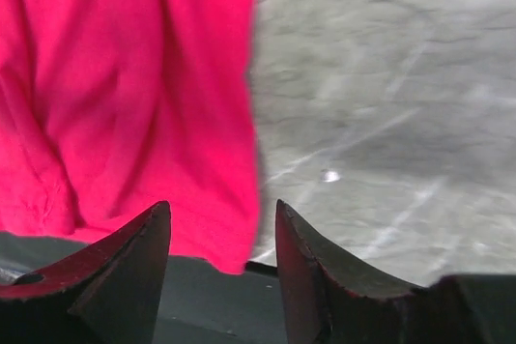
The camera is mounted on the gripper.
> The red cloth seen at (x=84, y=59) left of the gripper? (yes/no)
Yes
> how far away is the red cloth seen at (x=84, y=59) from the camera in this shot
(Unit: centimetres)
20.5 cm
